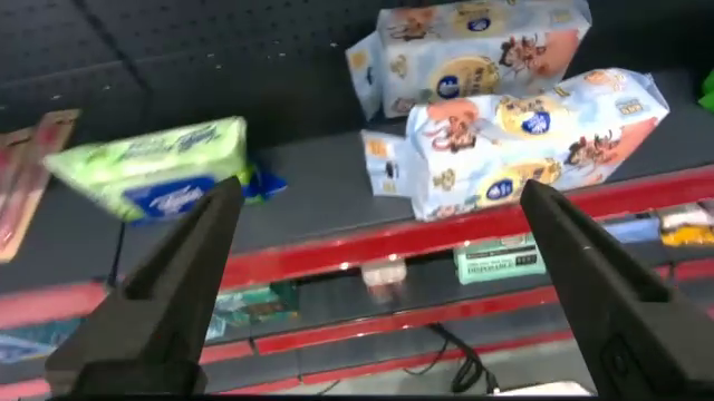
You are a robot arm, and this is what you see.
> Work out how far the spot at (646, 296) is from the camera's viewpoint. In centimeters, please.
8.5 centimeters
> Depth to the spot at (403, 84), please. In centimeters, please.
40.8 centimeters
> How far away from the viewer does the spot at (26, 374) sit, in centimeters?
71.3 centimeters
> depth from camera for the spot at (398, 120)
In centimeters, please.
45.7 centimeters
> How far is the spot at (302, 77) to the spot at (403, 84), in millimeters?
175 millimeters
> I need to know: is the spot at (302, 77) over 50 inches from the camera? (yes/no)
no
